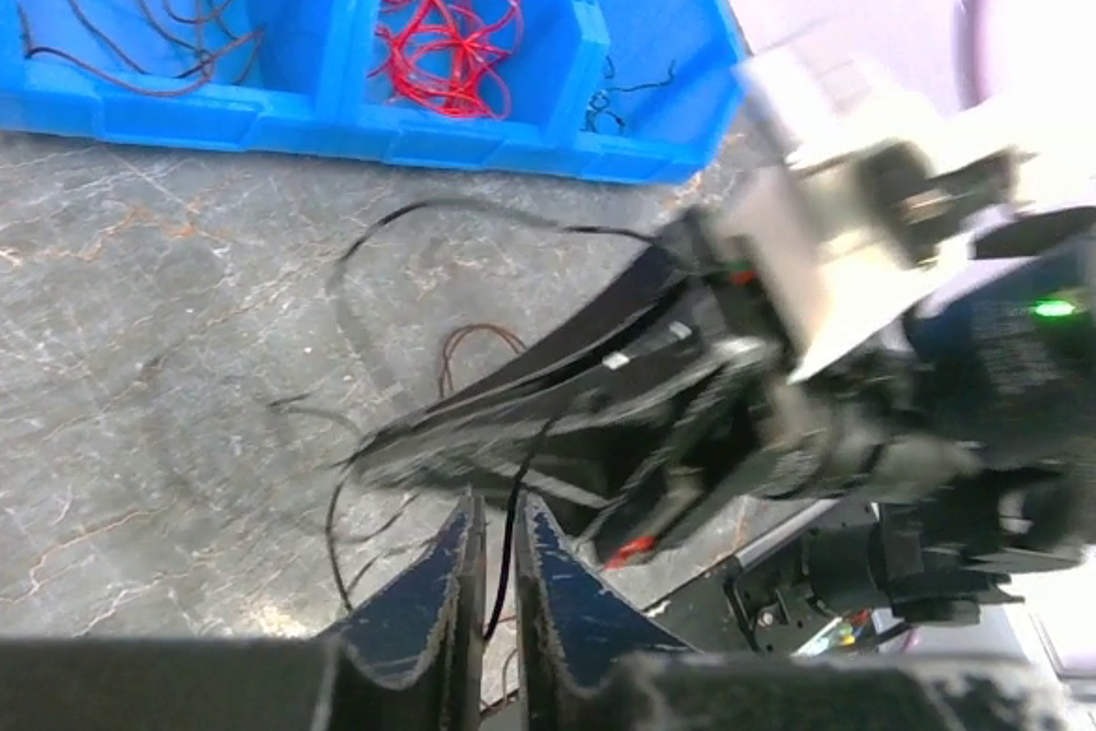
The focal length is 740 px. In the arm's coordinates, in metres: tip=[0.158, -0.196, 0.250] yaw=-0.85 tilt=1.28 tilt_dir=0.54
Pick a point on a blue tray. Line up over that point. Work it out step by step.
Blue tray: at (603, 32)
Where the gripper would land: (497, 518)
Gap right in the picture ~ 0.145 m
Gap up in the picture ~ 0.337 m
Picture right, in the arm's axes = (cos(yaw), sin(yaw)) = (cos(-0.85), sin(-0.85)) = (0.660, -0.751)
Picture up, in the arm's axes = (-sin(yaw), cos(yaw)) = (0.751, 0.660)
Move = gap right * picture right + gap up * picture up = 0.145 * (0.660, -0.751) + 0.337 * (0.751, 0.660) = (0.349, 0.114) m
New position = tip + move = (0.158, -0.196) + (0.349, 0.114) = (0.507, -0.082) m
Length of the move = sqrt(0.349**2 + 0.114**2) = 0.367 m
Lined up before the move (within 0.02 m)? 0.367 >= 0.02, so no
